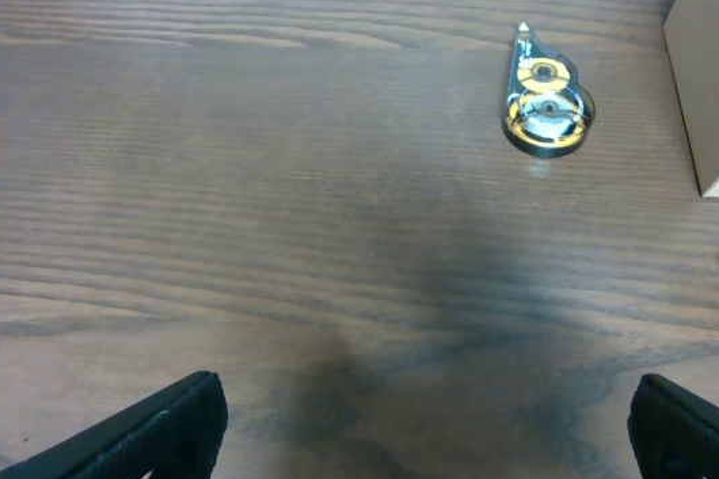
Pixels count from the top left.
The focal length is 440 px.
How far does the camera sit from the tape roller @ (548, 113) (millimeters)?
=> Around 228 mm.
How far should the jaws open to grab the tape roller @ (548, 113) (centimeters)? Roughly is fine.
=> Around 4 cm.
